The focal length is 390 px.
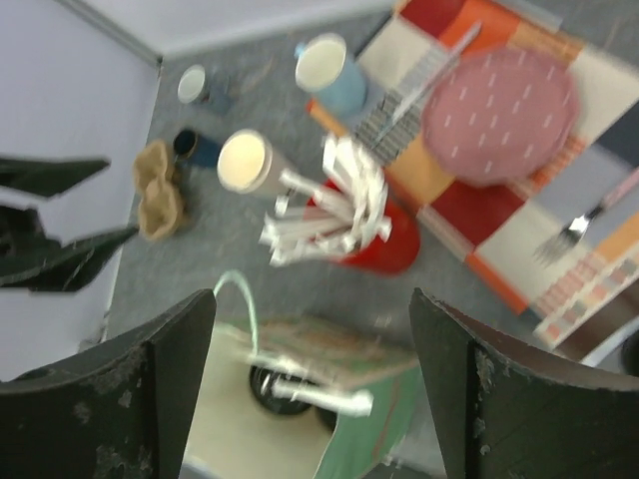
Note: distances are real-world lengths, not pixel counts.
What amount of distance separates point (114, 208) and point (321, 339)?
72.8 centimetres

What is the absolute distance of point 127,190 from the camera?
3.209 feet

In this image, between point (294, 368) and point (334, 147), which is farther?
point (334, 147)

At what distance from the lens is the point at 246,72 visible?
80.7 centimetres

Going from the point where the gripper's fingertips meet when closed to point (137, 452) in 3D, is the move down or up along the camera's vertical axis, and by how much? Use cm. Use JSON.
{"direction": "down", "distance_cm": 2.5}

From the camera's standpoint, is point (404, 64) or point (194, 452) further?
point (404, 64)

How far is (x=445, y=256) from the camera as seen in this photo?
54.1 cm

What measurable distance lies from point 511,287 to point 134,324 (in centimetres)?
72.8

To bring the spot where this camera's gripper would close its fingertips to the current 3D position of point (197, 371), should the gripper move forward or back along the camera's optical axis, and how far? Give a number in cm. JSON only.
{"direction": "back", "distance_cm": 2.4}

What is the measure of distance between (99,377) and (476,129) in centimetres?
57.0

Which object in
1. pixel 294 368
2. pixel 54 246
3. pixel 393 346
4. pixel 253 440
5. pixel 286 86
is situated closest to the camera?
pixel 294 368

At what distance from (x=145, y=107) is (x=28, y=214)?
733mm

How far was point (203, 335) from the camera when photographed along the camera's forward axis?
0.131 meters

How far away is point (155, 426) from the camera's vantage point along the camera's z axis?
92mm

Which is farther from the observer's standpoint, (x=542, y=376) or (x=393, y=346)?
(x=393, y=346)

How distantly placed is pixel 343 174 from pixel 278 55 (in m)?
0.451

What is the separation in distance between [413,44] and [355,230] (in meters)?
0.404

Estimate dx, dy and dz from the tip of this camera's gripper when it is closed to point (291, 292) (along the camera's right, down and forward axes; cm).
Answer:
(-4.2, 6.7, 50.2)

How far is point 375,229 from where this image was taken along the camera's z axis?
38.3 centimetres

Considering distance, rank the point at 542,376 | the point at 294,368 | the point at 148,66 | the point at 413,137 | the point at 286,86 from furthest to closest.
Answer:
the point at 148,66 → the point at 286,86 → the point at 413,137 → the point at 294,368 → the point at 542,376

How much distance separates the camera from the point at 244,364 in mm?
483

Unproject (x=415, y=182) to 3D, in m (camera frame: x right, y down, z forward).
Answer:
(0.145, -0.086, 0.578)

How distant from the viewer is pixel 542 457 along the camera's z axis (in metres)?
0.066

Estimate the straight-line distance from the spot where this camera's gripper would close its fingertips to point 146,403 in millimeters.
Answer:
74

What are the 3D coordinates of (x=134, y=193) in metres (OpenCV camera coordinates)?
(-0.442, -0.114, 0.936)

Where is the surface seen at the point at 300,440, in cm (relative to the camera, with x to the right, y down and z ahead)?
(-2.0, 22.1, 42.8)

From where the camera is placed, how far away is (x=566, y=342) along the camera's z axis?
0.446m
